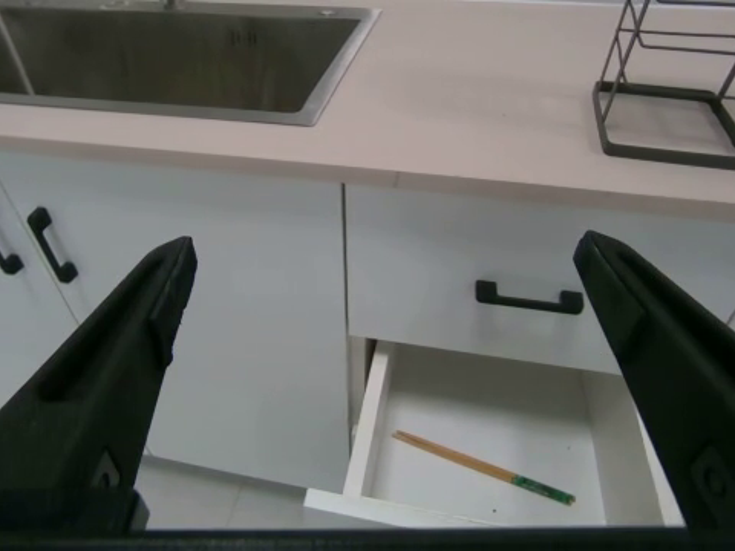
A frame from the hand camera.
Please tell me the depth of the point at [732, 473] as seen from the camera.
Roughly 0.08 m.

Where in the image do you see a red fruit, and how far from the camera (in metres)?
Not found.

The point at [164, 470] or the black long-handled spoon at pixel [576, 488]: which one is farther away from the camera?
No black long-handled spoon in view.

